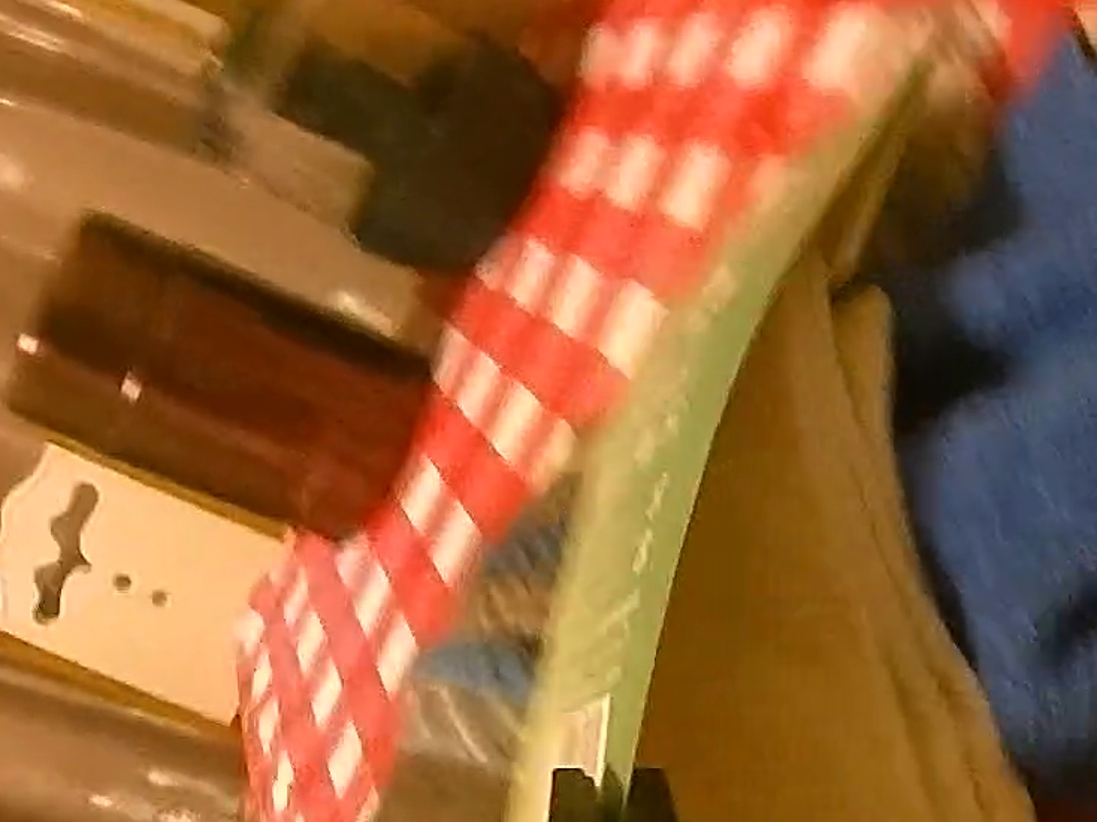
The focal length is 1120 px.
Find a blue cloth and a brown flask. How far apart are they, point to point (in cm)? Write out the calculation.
Blue cloth: at (1026, 341), depth ≈ 18.1 cm
Brown flask: at (162, 362), depth ≈ 48.3 cm
Difference across the image ≈ 27.9 cm
Depth difference = 48.3 - 18.1 = 30.2 cm
Straight-line distance = sqrt(difference across the image^2 + depth difference^2) = sqrt(27.9^2 + 30.2^2) = 41.1 cm
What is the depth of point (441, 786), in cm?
25.7
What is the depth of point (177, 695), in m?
1.46
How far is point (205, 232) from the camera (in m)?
1.34
